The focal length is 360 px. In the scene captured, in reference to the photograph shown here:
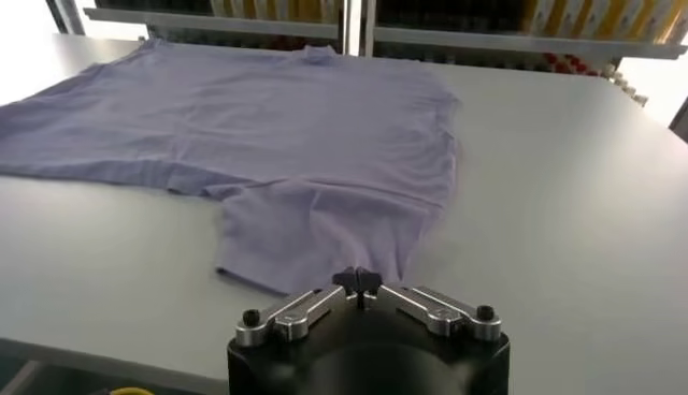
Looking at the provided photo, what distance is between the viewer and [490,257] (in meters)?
0.292

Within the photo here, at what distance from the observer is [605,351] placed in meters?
0.232

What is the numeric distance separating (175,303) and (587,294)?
0.301 meters

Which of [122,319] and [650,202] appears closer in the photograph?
[122,319]

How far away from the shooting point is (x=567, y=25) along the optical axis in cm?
102.2

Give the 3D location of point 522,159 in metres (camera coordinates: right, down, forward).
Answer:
(0.200, -0.049, 0.406)

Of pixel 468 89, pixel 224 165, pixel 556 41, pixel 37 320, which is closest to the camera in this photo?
pixel 37 320

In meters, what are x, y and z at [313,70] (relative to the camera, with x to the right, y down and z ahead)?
(-0.058, -0.221, 0.596)

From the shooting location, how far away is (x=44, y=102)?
1.567ft

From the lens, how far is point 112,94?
51.1 cm

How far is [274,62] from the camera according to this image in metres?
0.620

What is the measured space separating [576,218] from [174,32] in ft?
5.048

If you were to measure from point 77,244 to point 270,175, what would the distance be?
17.1 centimetres

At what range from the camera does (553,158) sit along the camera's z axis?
409mm

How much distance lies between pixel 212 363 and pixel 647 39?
1.350m

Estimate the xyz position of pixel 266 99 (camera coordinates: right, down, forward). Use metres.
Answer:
(-0.117, -0.146, 0.507)

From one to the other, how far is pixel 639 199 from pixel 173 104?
0.566 meters

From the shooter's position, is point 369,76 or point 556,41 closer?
point 369,76

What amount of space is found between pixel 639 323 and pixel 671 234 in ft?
0.404

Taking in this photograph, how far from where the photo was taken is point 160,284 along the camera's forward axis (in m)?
0.260

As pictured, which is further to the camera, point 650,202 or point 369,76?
point 369,76

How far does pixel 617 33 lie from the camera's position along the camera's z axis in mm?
1013

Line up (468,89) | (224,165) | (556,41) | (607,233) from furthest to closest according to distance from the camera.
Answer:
(556,41) > (468,89) > (224,165) > (607,233)
